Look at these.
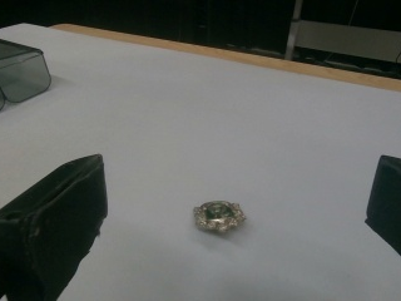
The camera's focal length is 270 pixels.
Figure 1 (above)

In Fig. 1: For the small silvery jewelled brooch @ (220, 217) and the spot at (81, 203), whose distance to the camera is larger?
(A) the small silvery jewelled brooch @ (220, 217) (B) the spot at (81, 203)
A
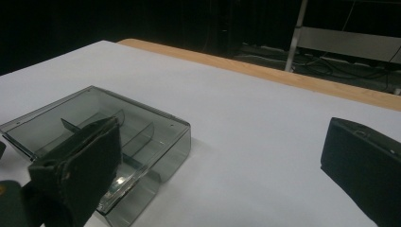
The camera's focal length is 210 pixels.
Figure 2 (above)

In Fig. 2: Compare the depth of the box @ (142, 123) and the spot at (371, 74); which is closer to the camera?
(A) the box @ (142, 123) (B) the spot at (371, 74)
A
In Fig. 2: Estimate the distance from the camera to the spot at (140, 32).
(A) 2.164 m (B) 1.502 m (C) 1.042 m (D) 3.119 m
B
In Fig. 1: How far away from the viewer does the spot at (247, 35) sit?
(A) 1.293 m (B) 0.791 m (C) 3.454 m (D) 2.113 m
D
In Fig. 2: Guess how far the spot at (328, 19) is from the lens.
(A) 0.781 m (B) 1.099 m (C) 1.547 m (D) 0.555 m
C
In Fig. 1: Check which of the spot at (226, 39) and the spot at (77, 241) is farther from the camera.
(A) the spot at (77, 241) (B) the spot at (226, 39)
B
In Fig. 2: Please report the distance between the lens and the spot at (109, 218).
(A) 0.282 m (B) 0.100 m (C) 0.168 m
C
